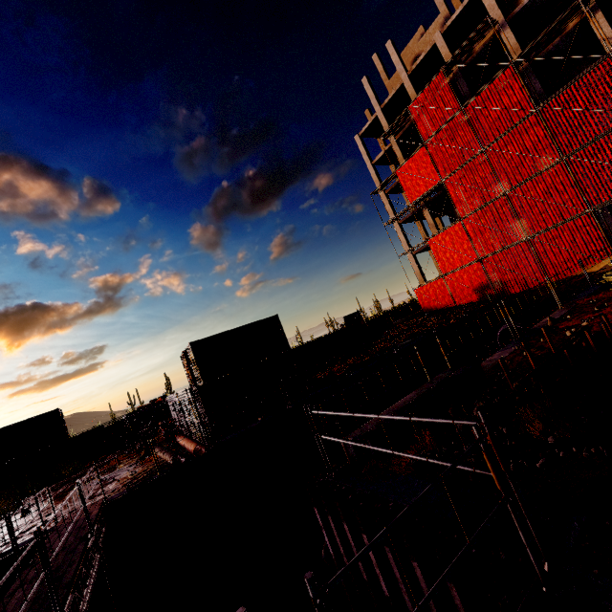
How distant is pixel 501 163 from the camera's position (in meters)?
25.8

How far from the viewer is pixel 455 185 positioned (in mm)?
29328

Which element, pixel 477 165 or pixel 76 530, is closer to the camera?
pixel 76 530

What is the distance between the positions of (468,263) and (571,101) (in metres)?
13.1

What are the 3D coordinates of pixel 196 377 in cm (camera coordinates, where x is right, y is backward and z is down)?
(-703, -1966, 458)

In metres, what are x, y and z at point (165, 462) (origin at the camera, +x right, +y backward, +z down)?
(-6.03, -13.17, 6.73)

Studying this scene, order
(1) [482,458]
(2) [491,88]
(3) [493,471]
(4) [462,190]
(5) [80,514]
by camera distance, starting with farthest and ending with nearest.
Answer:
(4) [462,190]
(2) [491,88]
(5) [80,514]
(1) [482,458]
(3) [493,471]

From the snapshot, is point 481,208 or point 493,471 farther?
point 481,208

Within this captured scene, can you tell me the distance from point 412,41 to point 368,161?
1547 centimetres

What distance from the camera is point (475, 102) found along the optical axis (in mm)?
24484

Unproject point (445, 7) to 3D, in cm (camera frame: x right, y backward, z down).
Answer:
(1349, -2967, -2898)

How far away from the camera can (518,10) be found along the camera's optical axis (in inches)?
894

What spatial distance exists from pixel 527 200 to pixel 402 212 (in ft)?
35.9

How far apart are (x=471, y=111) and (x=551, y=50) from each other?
5652 mm

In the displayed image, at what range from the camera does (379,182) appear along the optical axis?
36.4m

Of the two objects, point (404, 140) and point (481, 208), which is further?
point (404, 140)

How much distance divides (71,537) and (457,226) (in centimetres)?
3160

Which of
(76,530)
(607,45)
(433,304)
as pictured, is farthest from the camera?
(433,304)

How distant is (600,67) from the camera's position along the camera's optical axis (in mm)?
19359

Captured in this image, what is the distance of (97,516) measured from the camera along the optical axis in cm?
1049

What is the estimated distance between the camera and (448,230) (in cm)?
2908

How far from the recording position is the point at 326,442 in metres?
15.0

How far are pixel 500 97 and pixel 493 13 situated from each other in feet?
18.9
